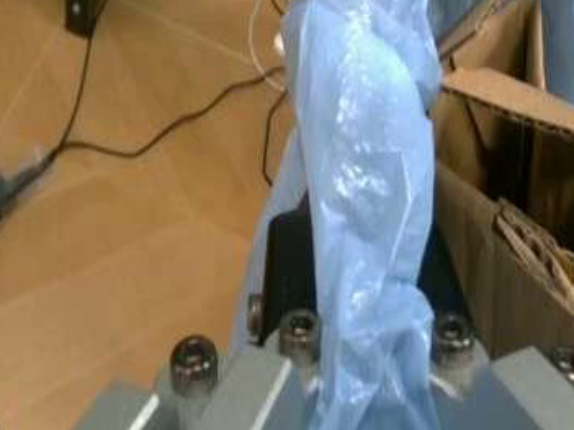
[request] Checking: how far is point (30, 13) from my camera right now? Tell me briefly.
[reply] From the lens, point (30, 13) is about 117.8 cm away.
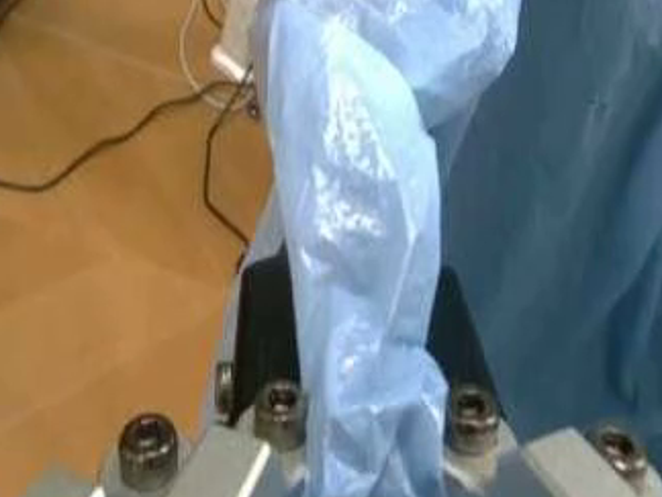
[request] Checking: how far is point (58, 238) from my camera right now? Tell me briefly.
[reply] From the lens, point (58, 238) is about 102.5 cm away.
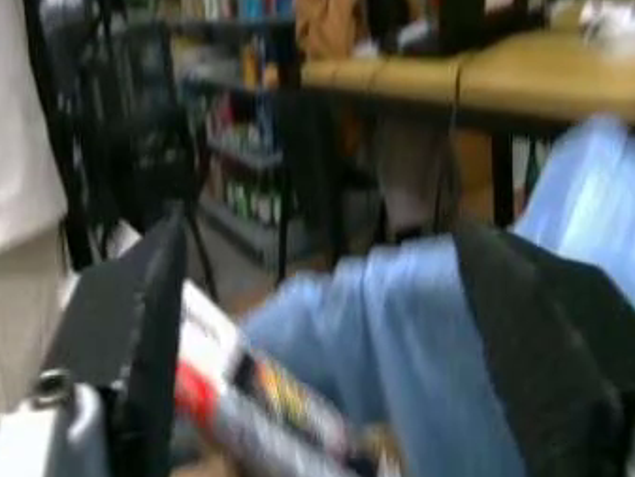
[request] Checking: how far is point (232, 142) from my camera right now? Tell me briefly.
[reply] From the lens, point (232, 142) is about 295.3 cm away.
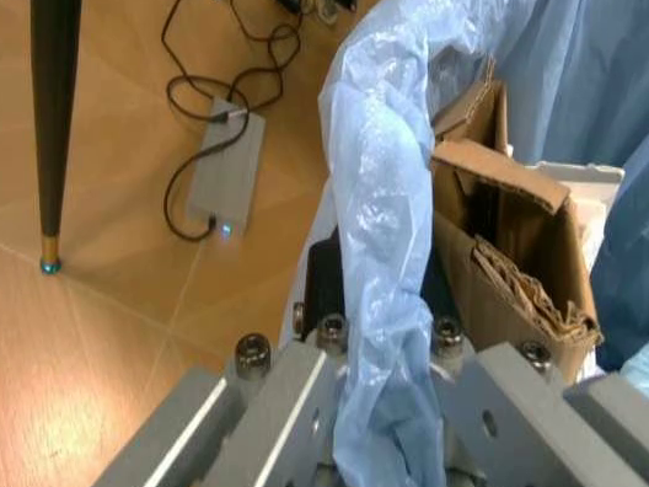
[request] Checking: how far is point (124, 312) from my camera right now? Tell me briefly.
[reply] From the lens, point (124, 312) is about 78.1 cm away.
